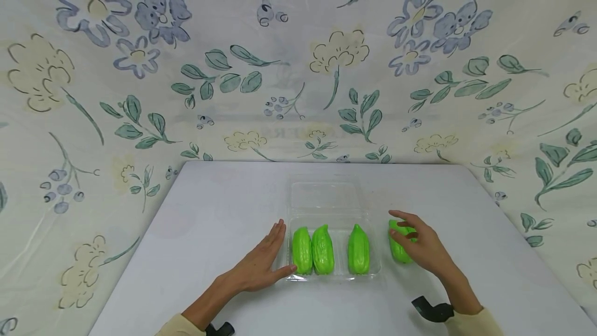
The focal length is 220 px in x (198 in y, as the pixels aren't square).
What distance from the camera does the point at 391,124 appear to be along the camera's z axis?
0.662 metres

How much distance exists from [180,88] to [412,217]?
2.078 feet

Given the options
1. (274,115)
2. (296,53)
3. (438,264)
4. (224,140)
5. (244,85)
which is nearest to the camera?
(438,264)

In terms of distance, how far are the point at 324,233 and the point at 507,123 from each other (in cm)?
59.9

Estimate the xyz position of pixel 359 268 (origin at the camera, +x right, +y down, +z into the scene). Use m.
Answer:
(0.118, 0.239, 0.476)

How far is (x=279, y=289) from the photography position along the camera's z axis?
1.575 feet

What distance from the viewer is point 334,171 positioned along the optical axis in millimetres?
762

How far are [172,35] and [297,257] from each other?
1.920 feet

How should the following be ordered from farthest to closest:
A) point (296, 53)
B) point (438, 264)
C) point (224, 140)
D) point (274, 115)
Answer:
point (224, 140) > point (274, 115) > point (296, 53) > point (438, 264)

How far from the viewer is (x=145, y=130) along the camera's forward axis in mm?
573

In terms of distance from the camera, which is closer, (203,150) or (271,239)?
(271,239)

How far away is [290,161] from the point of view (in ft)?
2.545

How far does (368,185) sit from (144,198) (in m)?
0.638

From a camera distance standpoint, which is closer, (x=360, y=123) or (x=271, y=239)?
(x=271, y=239)

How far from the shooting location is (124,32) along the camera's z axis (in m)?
0.410

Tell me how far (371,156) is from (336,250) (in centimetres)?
38.2

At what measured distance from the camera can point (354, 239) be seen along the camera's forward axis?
52.8 cm

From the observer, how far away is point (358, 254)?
0.492 meters

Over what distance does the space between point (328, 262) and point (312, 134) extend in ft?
1.287

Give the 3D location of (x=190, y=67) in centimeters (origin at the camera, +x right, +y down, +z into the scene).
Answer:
(-26.5, -26.0, 51.4)

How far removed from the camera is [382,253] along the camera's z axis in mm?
529

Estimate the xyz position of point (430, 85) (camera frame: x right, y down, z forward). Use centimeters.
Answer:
(31.9, -23.4, 56.4)
